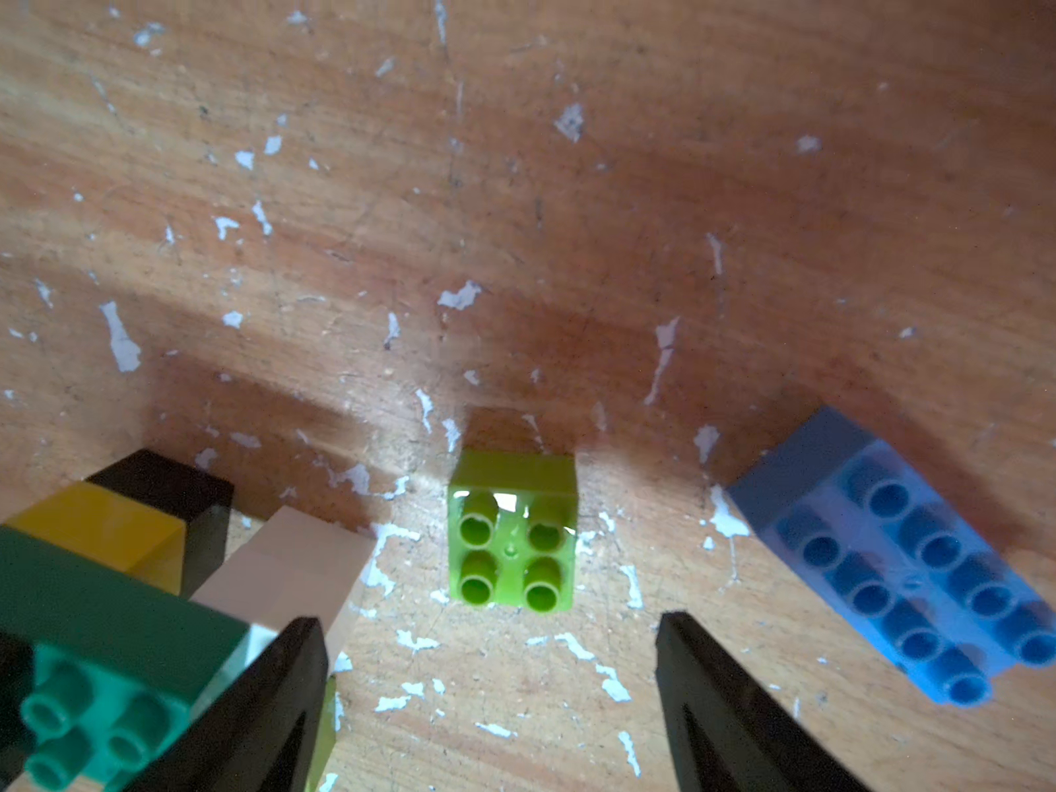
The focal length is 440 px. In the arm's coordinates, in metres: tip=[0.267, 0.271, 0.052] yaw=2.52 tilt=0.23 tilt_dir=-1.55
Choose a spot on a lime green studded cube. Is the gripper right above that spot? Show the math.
Lime green studded cube: pixel (510, 493)
Going straight down, the gripper lands at: (501, 584)
Offset right in the image ≈ 0.002 m
Offset up in the image ≈ 0.023 m
Image right, in the arm's axes = (cos(yaw), sin(yaw)) = (cos(2.52), sin(2.52)) = (-0.813, 0.582)
Image up, in the arm's axes = (-sin(yaw), cos(yaw)) = (-0.582, -0.813)
Move = offset right × image right + offset up × image up = 0.002 × (-0.813, 0.582) + 0.023 × (-0.582, -0.813) = (-0.015, -0.018) m
Goal = tip + move = (0.267, 0.271) + (-0.015, -0.018) = (0.252, 0.253) m
Distance to move = √((-0.015)² + (-0.018)²) = 0.023 m
Lined up (within 0.02 m)? 0.023 ≥ 0.02, so no
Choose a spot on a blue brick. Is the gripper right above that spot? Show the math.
Blue brick: pixel (835, 501)
Going straight down, the gripper lands at: (501, 584)
Offset right in the image ≈ 0.074 m
Offset up in the image ≈ 0.026 m
Image right, in the arm's axes = (cos(yaw), sin(yaw)) = (cos(2.52), sin(2.52)) = (-0.813, 0.582)
Image up, in the arm's axes = (-sin(yaw), cos(yaw)) = (-0.582, -0.813)
Move = offset right × image right + offset up × image up = 0.074 × (-0.813, 0.582) + 0.026 × (-0.582, -0.813) = (-0.075, 0.022) m
Goal = tip + move = (0.267, 0.271) + (-0.075, 0.022) = (0.192, 0.293) m
Distance to move = √((-0.075)² + 0.022²) = 0.078 m
Lined up (within 0.02 m)? 0.078 ≥ 0.02, so no
